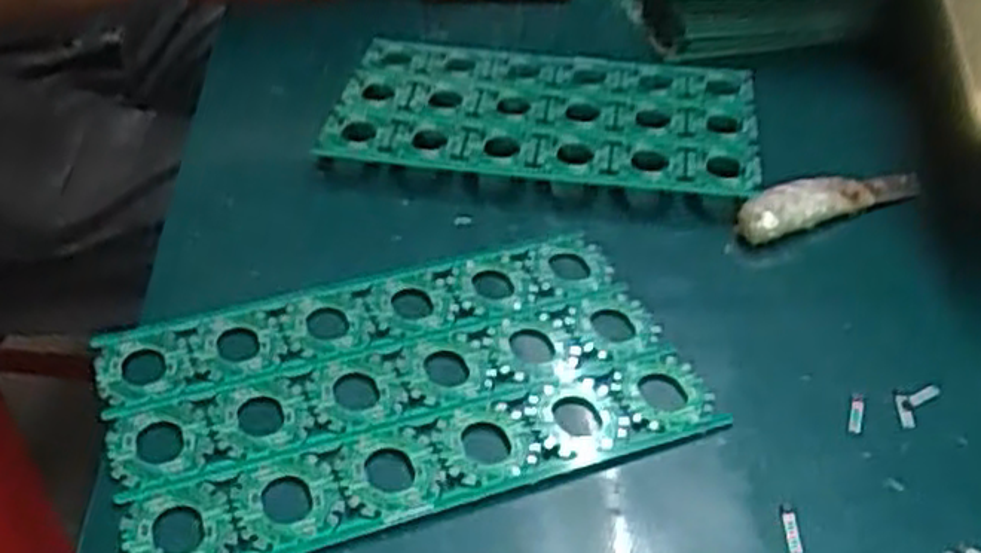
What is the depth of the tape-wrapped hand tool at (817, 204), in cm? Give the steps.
Opposite edges: (735, 230), (915, 173)
Physical size across the view ≈ 8.6 cm
Size in pixels = √((915 - 735)² + (230 - 173)²) = 189 px
Focal length ≈ 1040 px
Distance from the camera = focal length · physical size / size in pixels = 1040 · 8.6 / 189 = 47.3 cm
